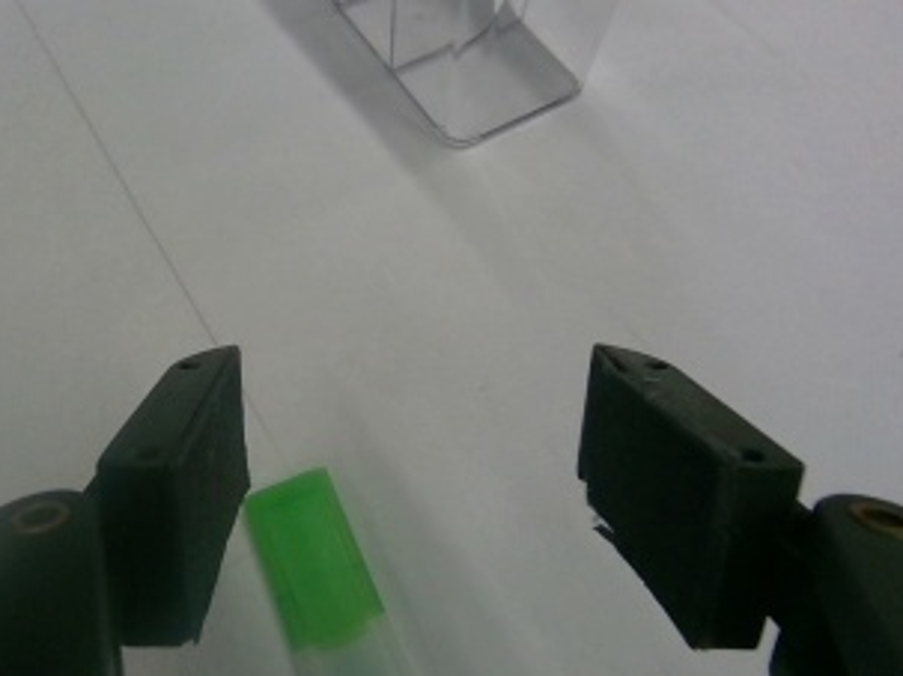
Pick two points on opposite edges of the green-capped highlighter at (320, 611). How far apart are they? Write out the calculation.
Physical size ≈ 2.3 cm
Opposite edges: (285, 626), (373, 589)
Apparent size = √((373 - 285)² + (626 - 589)²) = 95 px
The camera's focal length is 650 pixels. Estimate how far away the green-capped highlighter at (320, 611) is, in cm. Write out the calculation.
Distance from the camera = focal length · physical size / apparent size = 650 · 2.3 / 95 = 15.7 cm
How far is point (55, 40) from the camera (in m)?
0.252
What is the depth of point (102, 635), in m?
0.053
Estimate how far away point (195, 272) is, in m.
0.209
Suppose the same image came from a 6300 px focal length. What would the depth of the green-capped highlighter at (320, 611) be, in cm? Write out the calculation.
Distance from the camera = focal length · physical size / apparent size = 6300 · 2.3 / 95 = 152.5 cm
